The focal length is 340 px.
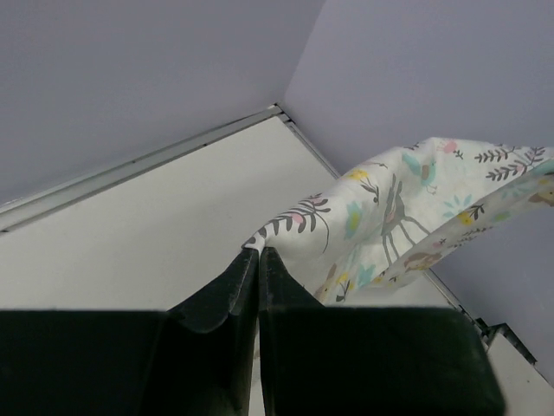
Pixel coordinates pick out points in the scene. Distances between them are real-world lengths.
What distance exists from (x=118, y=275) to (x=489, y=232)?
68.2 centimetres

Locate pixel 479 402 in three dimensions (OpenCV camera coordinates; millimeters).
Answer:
(18, 17, 30)

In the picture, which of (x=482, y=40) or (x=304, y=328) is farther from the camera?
(x=482, y=40)

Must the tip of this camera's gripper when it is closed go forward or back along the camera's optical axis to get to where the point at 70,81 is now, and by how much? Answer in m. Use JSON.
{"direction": "forward", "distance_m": 0.295}

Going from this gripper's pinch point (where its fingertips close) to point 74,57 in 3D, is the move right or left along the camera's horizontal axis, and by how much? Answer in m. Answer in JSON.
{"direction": "left", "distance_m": 0.244}

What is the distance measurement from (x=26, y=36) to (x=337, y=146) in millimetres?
630

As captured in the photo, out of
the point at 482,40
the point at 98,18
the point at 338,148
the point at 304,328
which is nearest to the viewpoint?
the point at 304,328

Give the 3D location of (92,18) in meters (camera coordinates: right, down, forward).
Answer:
(-0.214, -0.231, 0.396)

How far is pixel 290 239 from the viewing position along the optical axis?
154 millimetres

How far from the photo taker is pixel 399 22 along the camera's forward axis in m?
0.595

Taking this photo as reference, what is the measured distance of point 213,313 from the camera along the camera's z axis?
0.076 meters

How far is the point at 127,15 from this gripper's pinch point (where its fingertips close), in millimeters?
420

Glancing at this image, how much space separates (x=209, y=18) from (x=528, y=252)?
685mm

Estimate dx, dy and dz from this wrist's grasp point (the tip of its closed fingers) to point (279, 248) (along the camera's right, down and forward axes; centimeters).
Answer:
(0.8, -0.1, 0.2)

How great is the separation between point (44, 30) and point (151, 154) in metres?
0.325

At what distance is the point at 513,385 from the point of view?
2.191 feet

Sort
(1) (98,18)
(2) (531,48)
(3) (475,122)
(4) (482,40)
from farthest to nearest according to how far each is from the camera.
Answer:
1. (3) (475,122)
2. (4) (482,40)
3. (2) (531,48)
4. (1) (98,18)

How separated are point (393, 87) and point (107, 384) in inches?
28.49

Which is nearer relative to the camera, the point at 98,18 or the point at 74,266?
the point at 98,18

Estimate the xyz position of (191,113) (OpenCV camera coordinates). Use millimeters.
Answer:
(-164, -202, 679)

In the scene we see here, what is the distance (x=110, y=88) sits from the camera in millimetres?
498

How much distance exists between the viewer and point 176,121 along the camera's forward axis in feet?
2.194

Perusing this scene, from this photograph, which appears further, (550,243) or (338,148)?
(338,148)

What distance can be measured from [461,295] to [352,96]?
0.512 m

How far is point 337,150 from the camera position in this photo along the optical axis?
2.733 feet

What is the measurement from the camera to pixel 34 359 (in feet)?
0.103

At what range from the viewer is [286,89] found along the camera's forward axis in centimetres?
85.7
